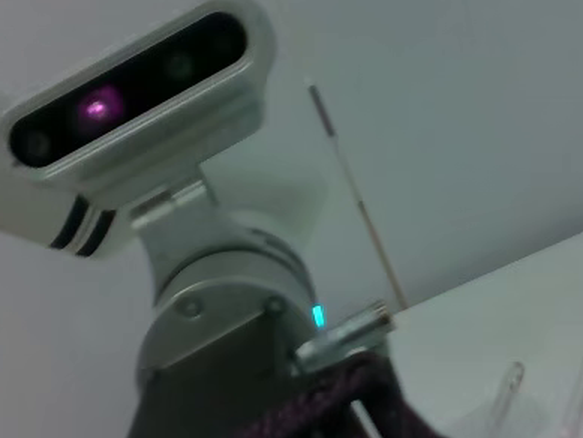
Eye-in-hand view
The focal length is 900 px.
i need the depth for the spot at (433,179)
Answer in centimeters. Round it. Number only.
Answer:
72
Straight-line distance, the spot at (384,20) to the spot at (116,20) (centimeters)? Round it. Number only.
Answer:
20
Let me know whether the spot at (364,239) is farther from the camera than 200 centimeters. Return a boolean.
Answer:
False
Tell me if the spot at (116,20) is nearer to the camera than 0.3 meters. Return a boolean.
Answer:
False
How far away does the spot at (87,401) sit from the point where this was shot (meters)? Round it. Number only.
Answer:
0.74
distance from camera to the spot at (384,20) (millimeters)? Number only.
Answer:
680
